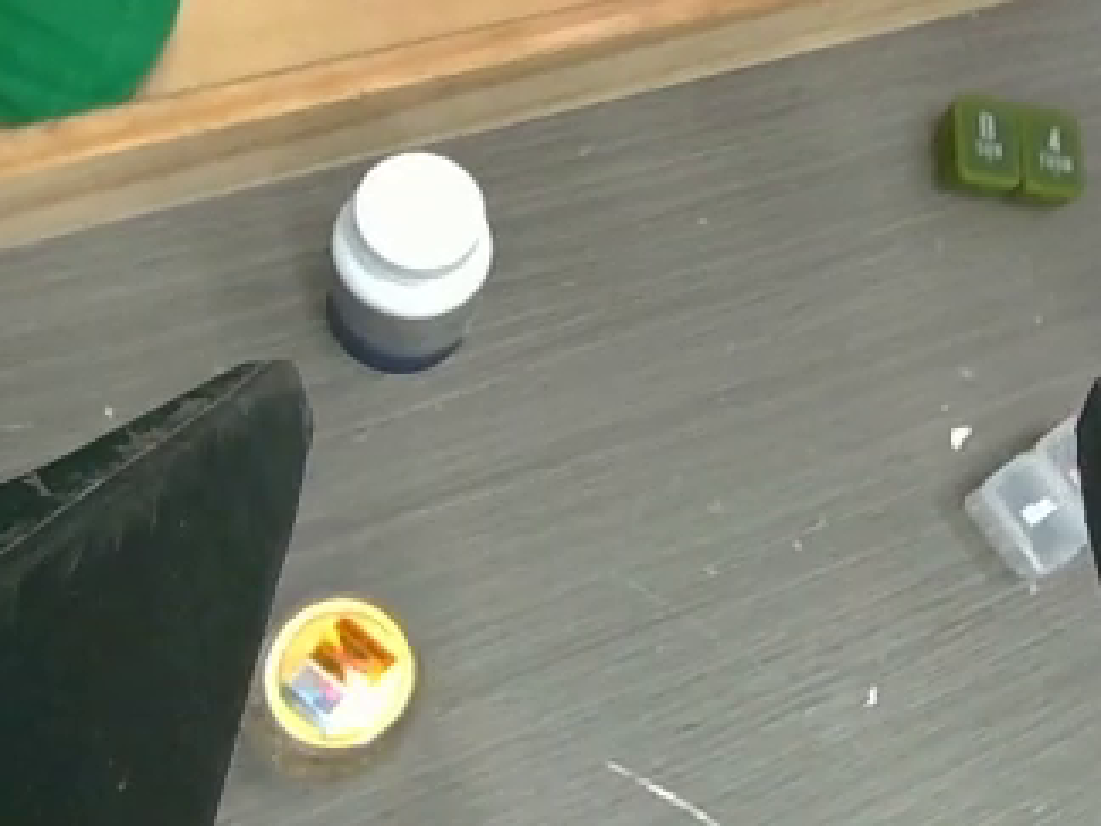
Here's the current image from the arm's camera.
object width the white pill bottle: 4.7 cm
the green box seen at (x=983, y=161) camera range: 54.8 cm
